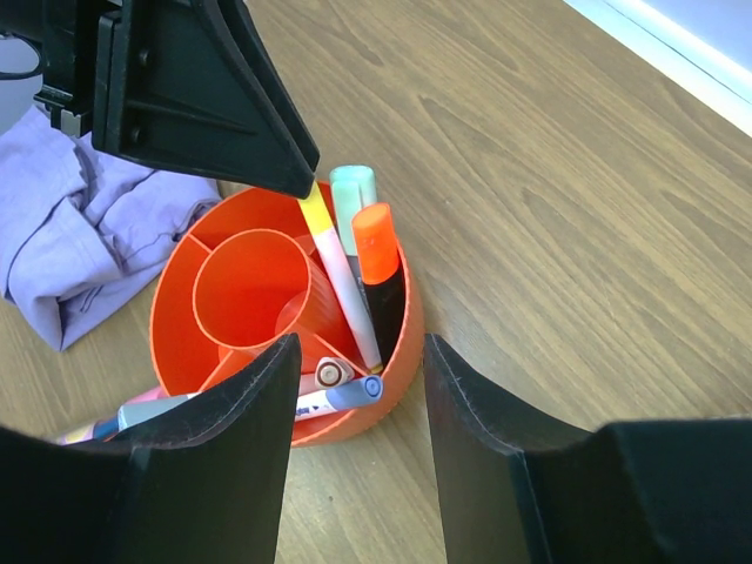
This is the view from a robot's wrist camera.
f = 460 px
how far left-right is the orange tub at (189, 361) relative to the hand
Should be 4.3 inches to the left.
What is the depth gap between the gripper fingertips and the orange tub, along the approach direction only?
Roughly 2.5 inches ahead of the tips.
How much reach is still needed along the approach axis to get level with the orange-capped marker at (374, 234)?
3.0 inches or so.
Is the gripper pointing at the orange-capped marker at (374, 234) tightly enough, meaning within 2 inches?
Yes.
